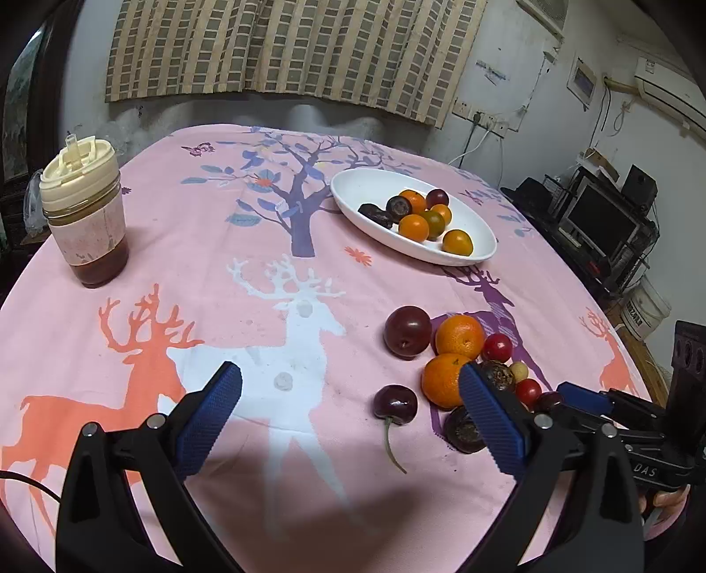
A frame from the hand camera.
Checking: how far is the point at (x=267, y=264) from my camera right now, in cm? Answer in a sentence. The depth of the point at (x=267, y=264) is 24.9 cm.
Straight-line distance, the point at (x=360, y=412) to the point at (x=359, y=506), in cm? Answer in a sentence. A string stretched from the point at (x=360, y=412) to the point at (x=359, y=506) would measure 6.5 cm.
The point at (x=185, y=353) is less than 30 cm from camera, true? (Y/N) Y.
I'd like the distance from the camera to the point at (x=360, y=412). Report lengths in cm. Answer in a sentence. Seen from the camera, the point at (x=360, y=412) lies at a depth of 16.8 cm.
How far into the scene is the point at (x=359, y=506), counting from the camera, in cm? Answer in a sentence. Seen from the camera, the point at (x=359, y=506) lies at a depth of 12.0 cm.
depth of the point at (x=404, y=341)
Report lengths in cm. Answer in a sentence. The z-distance from the camera to the point at (x=404, y=341) is 19.8 cm.
